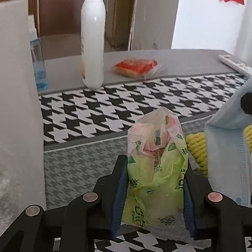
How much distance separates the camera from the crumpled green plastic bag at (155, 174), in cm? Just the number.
10.4

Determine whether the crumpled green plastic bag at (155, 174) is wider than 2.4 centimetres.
Yes

